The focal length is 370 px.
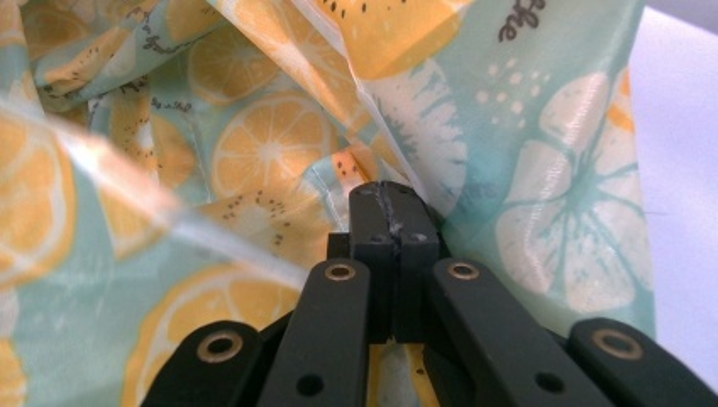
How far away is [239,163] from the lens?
135 millimetres

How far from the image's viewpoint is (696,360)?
0.083 meters

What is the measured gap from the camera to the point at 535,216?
0.074 meters

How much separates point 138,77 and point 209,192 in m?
0.060

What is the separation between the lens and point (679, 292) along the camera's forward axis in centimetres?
8.9

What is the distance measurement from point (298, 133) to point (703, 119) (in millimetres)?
123

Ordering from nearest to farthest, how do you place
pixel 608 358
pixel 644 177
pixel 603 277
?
pixel 608 358
pixel 603 277
pixel 644 177

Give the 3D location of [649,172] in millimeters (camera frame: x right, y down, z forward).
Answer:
(81, -9, 101)

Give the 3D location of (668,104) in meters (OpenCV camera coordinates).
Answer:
(0.090, -0.029, 0.107)

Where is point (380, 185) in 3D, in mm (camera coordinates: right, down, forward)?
(6, -5, 99)

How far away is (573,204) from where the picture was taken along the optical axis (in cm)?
7.5

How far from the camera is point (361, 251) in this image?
76 millimetres

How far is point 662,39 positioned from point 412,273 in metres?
0.114

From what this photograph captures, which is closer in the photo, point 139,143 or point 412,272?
point 412,272

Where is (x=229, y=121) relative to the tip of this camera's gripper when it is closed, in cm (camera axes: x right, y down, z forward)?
(-5.9, -3.9, 3.1)

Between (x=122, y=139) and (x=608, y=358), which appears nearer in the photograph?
(x=608, y=358)

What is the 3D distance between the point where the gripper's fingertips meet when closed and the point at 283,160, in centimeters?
4.6

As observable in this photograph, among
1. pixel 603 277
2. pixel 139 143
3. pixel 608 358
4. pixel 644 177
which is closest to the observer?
pixel 608 358

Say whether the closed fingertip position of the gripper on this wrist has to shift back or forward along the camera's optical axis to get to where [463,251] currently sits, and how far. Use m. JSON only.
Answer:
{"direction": "back", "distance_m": 0.027}

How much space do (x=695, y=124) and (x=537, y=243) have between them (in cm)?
7.2

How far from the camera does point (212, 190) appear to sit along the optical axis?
134mm

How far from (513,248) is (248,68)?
12.3cm

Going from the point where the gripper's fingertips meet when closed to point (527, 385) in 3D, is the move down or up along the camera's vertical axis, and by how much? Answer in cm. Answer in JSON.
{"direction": "down", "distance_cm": 1.7}

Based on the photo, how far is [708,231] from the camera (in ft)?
0.302

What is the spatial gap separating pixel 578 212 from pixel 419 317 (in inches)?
1.55

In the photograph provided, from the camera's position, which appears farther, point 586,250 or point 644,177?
point 644,177

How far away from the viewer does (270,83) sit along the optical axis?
14.4 centimetres
